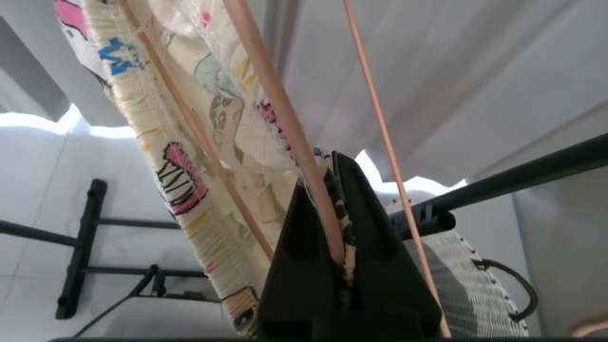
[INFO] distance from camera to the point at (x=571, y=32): 51.4 cm.
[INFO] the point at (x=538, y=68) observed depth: 59.3 cm.
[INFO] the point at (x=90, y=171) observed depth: 94.5 cm.
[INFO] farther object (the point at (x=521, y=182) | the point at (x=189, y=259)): The point at (x=189, y=259).
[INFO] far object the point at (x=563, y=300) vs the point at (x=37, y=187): The point at (x=563, y=300).
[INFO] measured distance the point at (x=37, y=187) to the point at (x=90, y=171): 14.7 cm.
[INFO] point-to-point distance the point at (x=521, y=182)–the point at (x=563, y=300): 119.0 cm.
